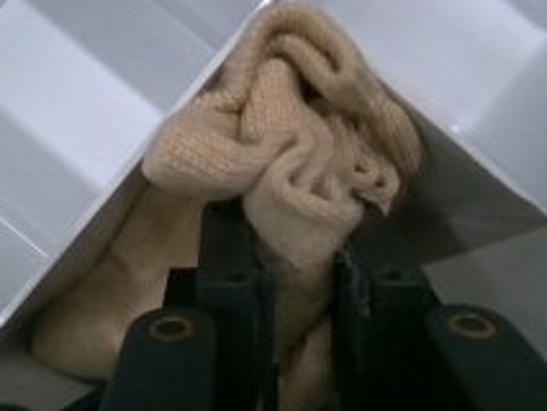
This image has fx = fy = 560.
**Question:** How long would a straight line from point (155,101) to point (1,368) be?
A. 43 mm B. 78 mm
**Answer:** B

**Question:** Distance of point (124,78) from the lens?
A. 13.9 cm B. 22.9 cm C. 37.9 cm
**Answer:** A

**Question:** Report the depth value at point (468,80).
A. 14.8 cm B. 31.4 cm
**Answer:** A

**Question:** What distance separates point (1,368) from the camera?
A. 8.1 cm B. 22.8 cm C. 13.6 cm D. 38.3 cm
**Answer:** A

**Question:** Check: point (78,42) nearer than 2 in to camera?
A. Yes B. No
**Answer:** B

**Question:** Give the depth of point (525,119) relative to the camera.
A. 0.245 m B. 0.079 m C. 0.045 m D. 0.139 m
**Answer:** D

